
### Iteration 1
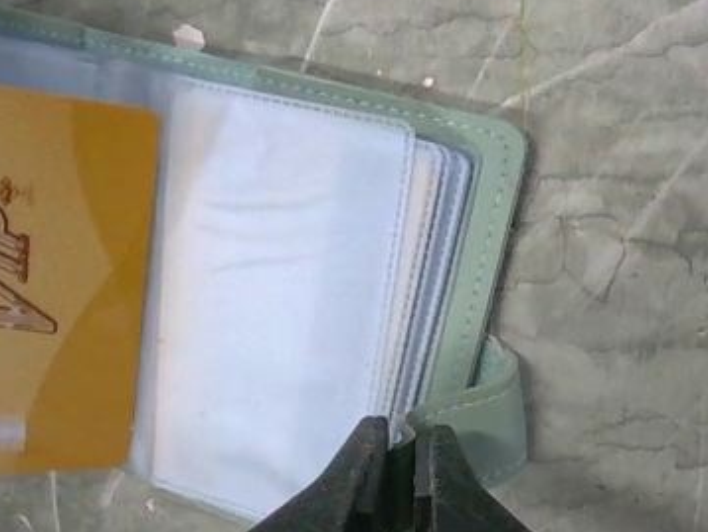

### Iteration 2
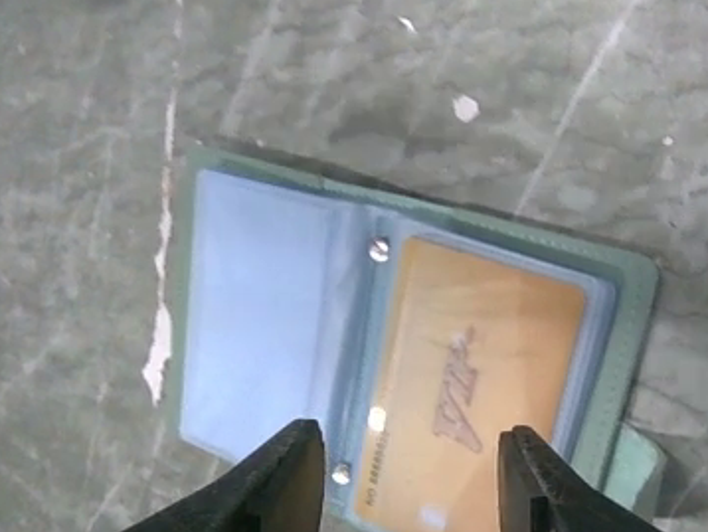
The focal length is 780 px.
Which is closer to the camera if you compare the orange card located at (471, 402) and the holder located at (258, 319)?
the orange card
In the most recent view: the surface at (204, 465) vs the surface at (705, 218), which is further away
the surface at (204, 465)
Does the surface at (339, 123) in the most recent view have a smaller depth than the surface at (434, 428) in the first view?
no
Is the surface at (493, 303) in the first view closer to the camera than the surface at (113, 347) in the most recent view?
yes
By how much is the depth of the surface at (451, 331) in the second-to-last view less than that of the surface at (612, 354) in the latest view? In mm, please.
28 mm
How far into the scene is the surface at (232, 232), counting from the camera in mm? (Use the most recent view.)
246 mm
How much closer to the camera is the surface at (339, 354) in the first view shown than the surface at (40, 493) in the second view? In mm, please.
192 mm
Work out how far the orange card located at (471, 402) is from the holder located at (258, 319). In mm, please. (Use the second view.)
78 mm
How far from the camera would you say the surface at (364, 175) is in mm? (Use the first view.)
158 mm
